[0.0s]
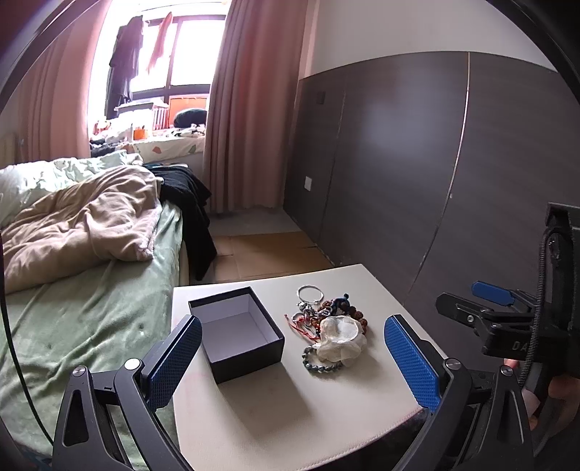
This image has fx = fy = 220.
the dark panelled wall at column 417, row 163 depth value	69 cm
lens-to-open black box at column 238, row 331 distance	34 cm
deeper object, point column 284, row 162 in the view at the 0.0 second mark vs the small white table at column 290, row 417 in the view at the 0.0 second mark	Point column 284, row 162 in the view at the 0.0 second mark
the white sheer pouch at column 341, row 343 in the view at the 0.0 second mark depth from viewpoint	30 cm
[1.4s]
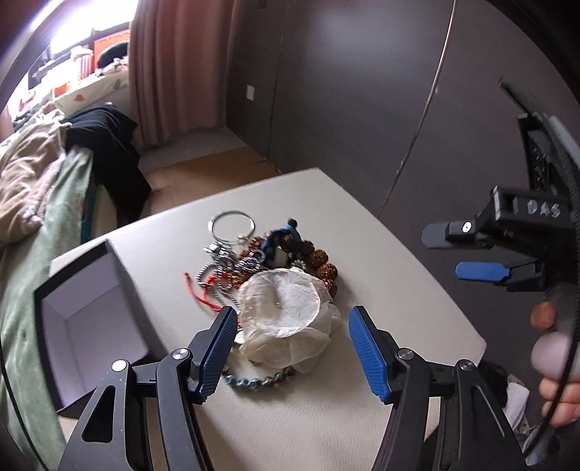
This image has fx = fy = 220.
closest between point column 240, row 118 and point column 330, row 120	Point column 330, row 120
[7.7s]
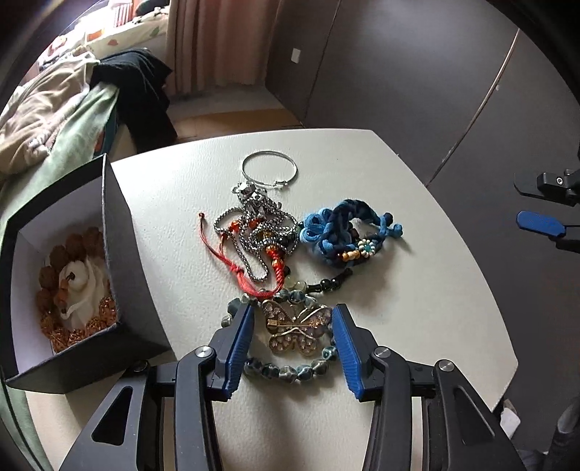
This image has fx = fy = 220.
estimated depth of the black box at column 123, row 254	9 cm
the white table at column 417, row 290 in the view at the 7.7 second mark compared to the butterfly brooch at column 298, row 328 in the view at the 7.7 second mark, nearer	The butterfly brooch
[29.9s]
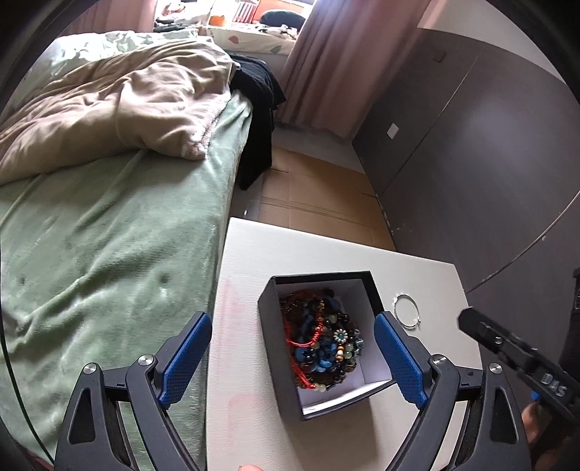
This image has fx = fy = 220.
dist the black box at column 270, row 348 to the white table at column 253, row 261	10 cm
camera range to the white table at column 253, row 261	25 cm
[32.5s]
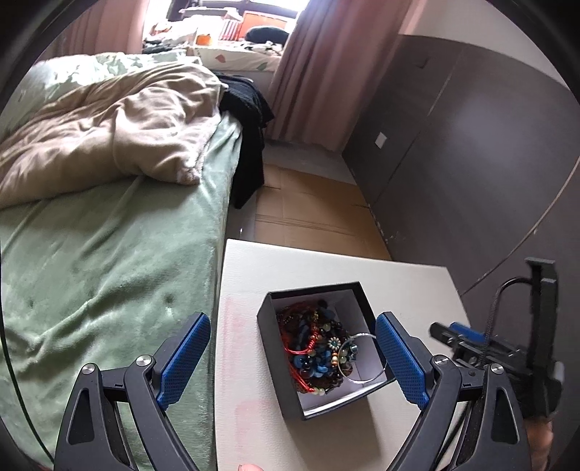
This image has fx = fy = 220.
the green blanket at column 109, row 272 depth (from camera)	20 cm
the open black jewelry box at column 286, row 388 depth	16 cm
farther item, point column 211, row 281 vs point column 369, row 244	Point column 369, row 244
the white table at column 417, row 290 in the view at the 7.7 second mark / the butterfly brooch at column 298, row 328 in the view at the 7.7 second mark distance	10 cm
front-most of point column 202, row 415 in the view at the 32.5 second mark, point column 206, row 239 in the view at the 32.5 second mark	Point column 202, row 415 in the view at the 32.5 second mark
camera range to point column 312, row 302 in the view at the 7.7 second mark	13 cm
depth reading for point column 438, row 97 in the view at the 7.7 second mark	39 cm
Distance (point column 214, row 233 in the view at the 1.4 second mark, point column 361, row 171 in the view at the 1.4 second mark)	60 cm
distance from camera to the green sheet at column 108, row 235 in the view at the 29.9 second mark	20 cm
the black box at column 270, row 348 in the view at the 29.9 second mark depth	18 cm
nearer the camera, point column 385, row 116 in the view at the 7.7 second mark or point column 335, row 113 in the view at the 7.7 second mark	Point column 385, row 116 in the view at the 7.7 second mark
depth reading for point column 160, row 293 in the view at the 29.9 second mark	19 cm
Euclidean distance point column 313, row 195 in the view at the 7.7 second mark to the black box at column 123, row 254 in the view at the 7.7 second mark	15 cm
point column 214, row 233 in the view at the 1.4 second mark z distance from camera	24 cm
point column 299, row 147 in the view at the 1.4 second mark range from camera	91 cm
